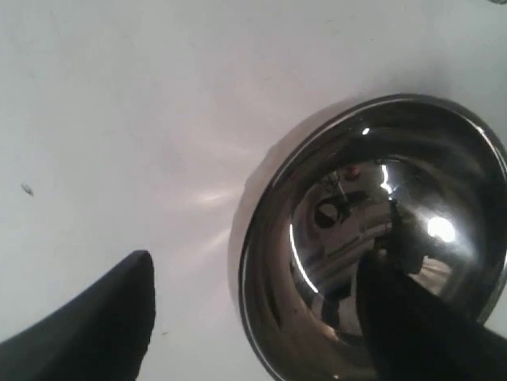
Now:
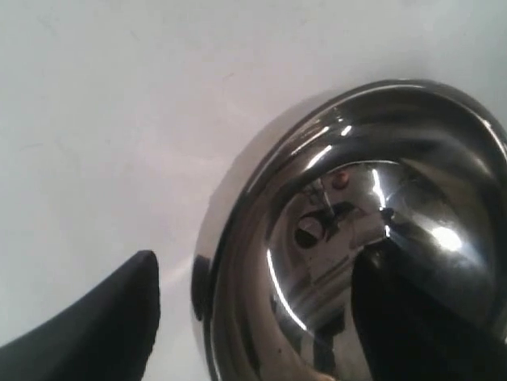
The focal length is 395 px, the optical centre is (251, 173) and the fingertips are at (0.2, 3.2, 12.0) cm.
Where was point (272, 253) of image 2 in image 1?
[293, 229]
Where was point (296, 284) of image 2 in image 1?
[312, 256]
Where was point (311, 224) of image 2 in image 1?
[328, 208]
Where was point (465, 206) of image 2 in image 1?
[461, 200]
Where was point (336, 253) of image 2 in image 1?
[348, 233]
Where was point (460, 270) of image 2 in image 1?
[454, 254]
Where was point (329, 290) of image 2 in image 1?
[339, 263]
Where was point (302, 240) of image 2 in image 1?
[319, 221]
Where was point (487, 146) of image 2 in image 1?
[482, 150]
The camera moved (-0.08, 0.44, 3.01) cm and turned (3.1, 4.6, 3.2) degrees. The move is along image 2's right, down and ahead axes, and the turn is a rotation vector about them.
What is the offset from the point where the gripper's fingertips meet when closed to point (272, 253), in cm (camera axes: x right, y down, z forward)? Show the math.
Same point in image 1: (293, 229)
Lens distortion: small
Without the rotation = (293, 229) rotated by (-3.1, -4.6, -3.2) degrees = (265, 249)
Shift in x = 265 - 272 = -7 px, too small to triangulate
Estimated depth ~ 12.5 cm
Right of the camera = (x - centre x) * depth / focal length = (272 - 251) * 12.5 / 395 = 0.7 cm
Down from the camera = (y - centre y) * depth / focal length = (253 - 173) * 12.5 / 395 = 2.5 cm
Offset = (right, down, depth) - fingertips = (0.7, 2.5, 12.5) - (0.2, 3.2, 12.0) = (0.5, -0.7, 0.5) cm
Would closing now pinch that exact spot? maybe
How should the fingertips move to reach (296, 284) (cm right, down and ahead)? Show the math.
Same point in image 1: (312, 256)
Lens distortion: small
Without the rotation = (312, 256) rotated by (-3.1, -4.6, -3.2) degrees = (286, 275)
Shift in x = 286 - 296 = -10 px
Pixels from centre = 286 - 251 = 35 px
Depth = (focal length * move right - pixels from centre * move ahead) / shift = (395 * (-0.08) - 35 * 3.01) / (-10) = (-31.6 - 105.35) / (-10) = -136.95 / (-10) = 13.7 cm
Right of the camera = (x - centre x) * depth / focal length = (296 - 251) * 13.7 / 395 = 1.6 cm
Down from the camera = (y - centre y) * depth / focal length = (284 - 173) * 13.7 / 395 = 3.8 cm
Offset = (right, down, depth) - fingertips = (1.6, 3.8, 13.7) - (0.2, 3.2, 12.0) = (1.4, 0.6, 1.7) cm
Would closing now pinch that exact spot? maybe
